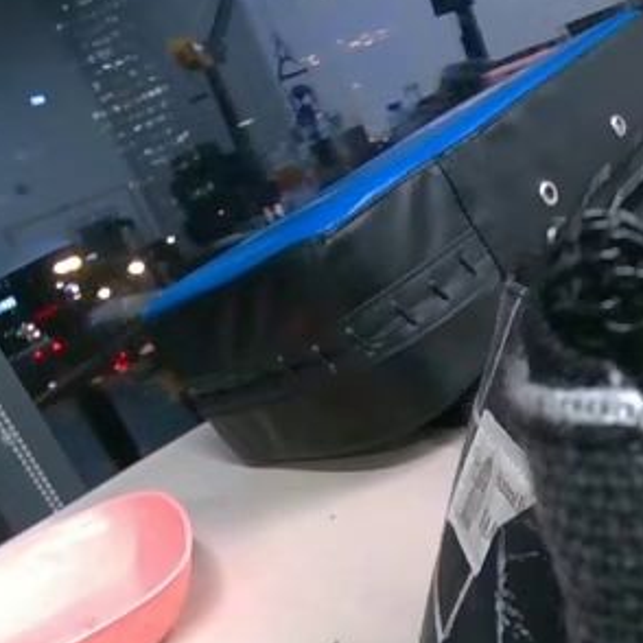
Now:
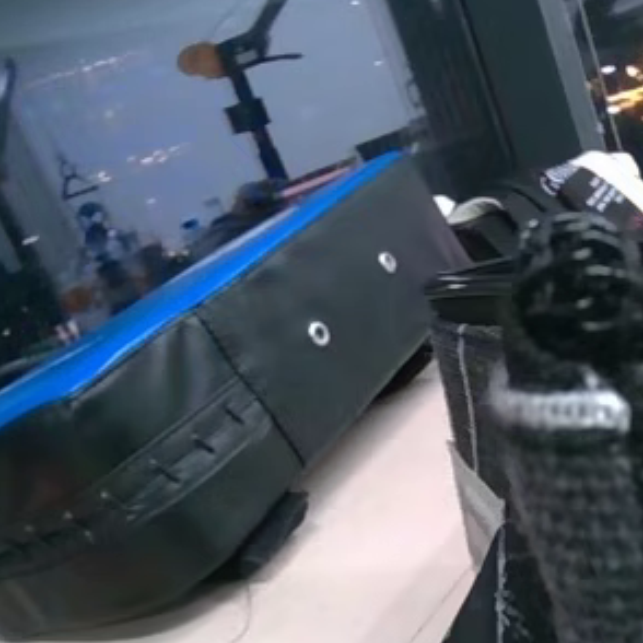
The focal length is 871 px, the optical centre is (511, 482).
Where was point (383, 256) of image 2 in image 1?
[615, 119]
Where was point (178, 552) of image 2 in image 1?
[409, 391]
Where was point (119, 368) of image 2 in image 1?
[368, 210]
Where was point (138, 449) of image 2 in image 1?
[381, 290]
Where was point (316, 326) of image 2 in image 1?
[546, 186]
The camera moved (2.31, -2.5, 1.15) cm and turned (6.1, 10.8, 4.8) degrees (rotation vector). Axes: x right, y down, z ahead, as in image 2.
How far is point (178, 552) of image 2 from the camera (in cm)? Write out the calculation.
Same point in image 1: (409, 391)
Lens distortion: small
With the camera's turn undone = (409, 391) rotated by (-6.1, -10.8, -4.8) degrees = (234, 499)
Shift in x = 234 - 178 = 56 px
Pixels from centre = 234 - 511 = -277 px
Depth = (focal length * move right - pixels from centre * move ahead) / shift = (871 * 2.31 - (-277) * 1.15) / 56 = (2012.01 - (-318.55)) / 56 = 2330.56 / 56 = 41.6 cm
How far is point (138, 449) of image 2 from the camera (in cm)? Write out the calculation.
Same point in image 1: (381, 290)
Lens distortion: small
With the camera's turn undone = (381, 290) rotated by (-6.1, -10.8, -4.8) degrees = (198, 397)
Shift in x = 198 - 138 = 60 px
Pixels from centre = 198 - 511 = -313 px
Depth = (focal length * move right - pixels from centre * move ahead) / shift = (871 * 2.31 - (-313) * 1.15) / 60 = (2012.01 - (-359.95)) / 60 = 2371.96 / 60 = 39.5 cm
